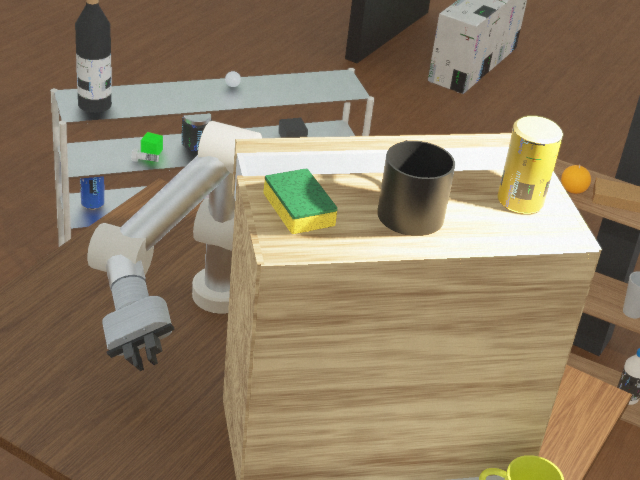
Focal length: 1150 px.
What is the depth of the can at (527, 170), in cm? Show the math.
Real span ≈ 13.2 cm
Opposite edges: (518, 212), (540, 117)
Span in pixels = sqrt((540 - 518)^2 + (212 - 117)^2) = 98 px
Distance = focal length * real span / span in pixels = 1150 * 13.2 / 98 = 154.9 cm
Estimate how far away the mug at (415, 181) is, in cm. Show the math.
Real span ≈ 12.9 cm
Opposite edges: (405, 234), (424, 142)
Span in pixels = sqrt((424 - 405)^2 + (234 - 142)^2) = 94 px
Distance = focal length * real span / span in pixels = 1150 * 12.9 / 94 = 157.8 cm
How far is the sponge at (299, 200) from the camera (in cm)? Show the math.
Real span ≈ 7.0 cm
Opposite edges: (279, 215), (320, 186)
Span in pixels = sqrt((320 - 279)^2 + (215 - 186)^2) = 50 px
Distance = focal length * real span / span in pixels = 1150 * 7.0 / 50 = 161.0 cm
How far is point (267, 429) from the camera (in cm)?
161.9
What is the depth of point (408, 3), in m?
5.026
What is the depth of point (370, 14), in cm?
472.9
